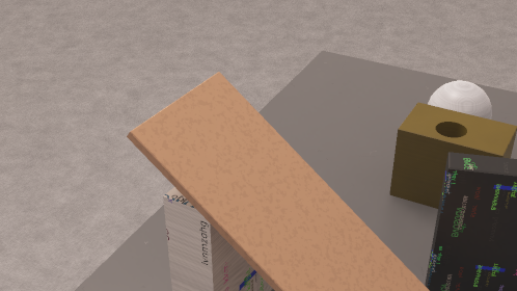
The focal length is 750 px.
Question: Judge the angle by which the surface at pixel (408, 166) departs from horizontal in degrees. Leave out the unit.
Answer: 90

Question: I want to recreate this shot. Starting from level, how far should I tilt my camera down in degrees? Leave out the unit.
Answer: 32

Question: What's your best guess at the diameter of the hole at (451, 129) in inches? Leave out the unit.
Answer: 1

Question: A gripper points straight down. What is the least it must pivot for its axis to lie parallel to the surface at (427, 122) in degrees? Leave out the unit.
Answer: 90

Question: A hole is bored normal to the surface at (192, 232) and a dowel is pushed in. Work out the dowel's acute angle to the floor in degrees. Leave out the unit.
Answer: 0

